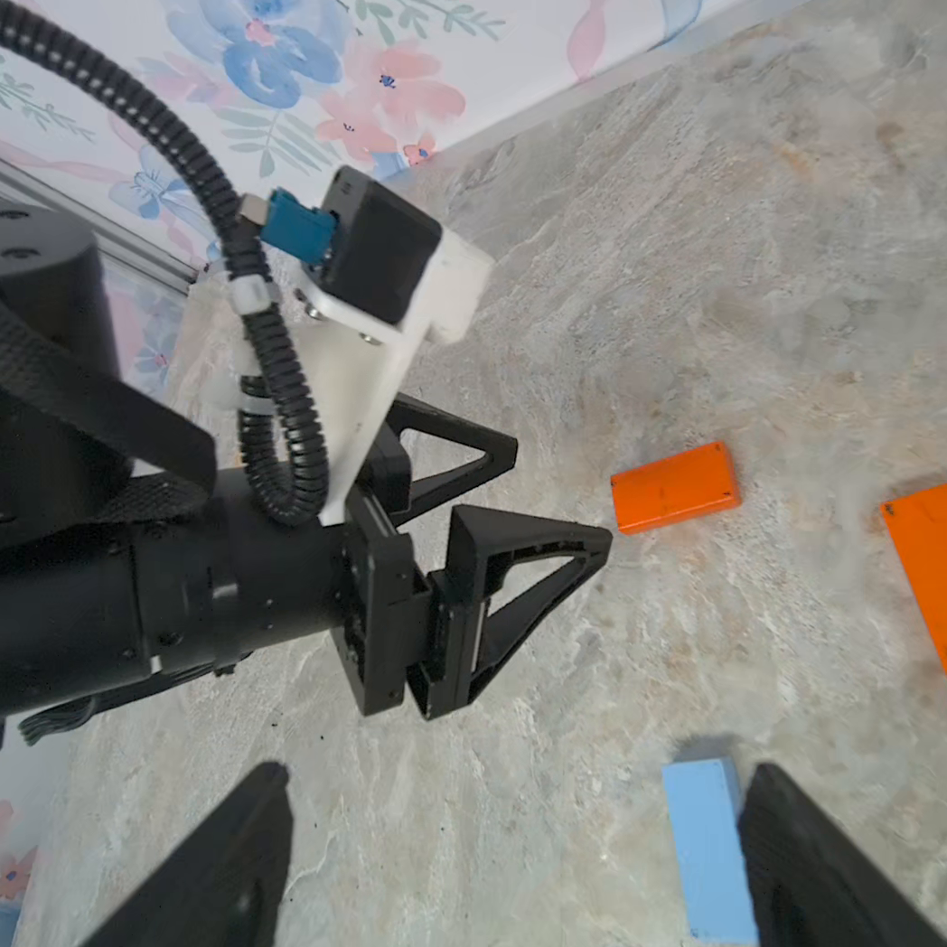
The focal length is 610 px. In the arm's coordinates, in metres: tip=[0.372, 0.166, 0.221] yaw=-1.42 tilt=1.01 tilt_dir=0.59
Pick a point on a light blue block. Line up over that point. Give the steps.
Light blue block: pixel (703, 838)
Spot straight below the gripper: (805, 760)
Error right in the image: about -0.042 m
Error up in the image: about -0.028 m
Image right, in the arm's axes = (cos(yaw), sin(yaw)) = (cos(-1.42), sin(-1.42)) = (0.150, -0.989)
Image up, in the arm's axes = (-sin(yaw), cos(yaw)) = (0.989, 0.150)
Move = error right * image right + error up * image up = -0.042 * (0.150, -0.989) + (-0.028) * (0.989, 0.150) = (-0.034, 0.037) m
New position = tip + move = (0.372, 0.166) + (-0.034, 0.037) = (0.338, 0.203) m
Length of the move = sqrt((-0.034)^2 + 0.037^2) = 0.050 m
Already lined up (within 0.02 m)? 0.050 >= 0.02, so no
